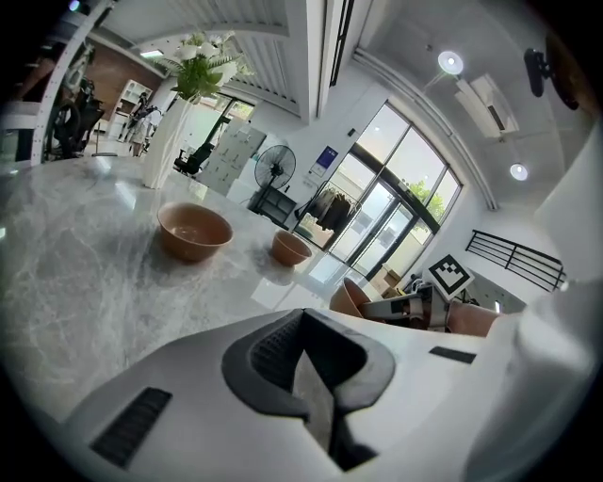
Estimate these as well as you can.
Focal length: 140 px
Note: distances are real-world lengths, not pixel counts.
<question>distance the spot at (224, 154) and the spot at (239, 125)
Roughly is fine.</question>
<answer>0.7 m</answer>
<question>What is the range offset of the spot at (422, 151) behind the spot at (176, 281)? Roughly is fine.</question>
<answer>2.7 m</answer>
<question>Please tell me the depth of the spot at (239, 125) as seen from the camera. Roughly is fine.</question>
<answer>2.3 m</answer>
<question>camera to the spot at (381, 142) distance pls
Roughly is fine.</question>
<answer>2.9 m</answer>
<question>I'm trying to figure out how much farther back the spot at (342, 117) is than the spot at (192, 224). Any idea? Roughly is fine.</question>
<answer>2.4 m</answer>
<question>Tell me how far into the scene the spot at (224, 154) sits, measured from the camera. Roughly is fine.</question>
<answer>2.5 m</answer>
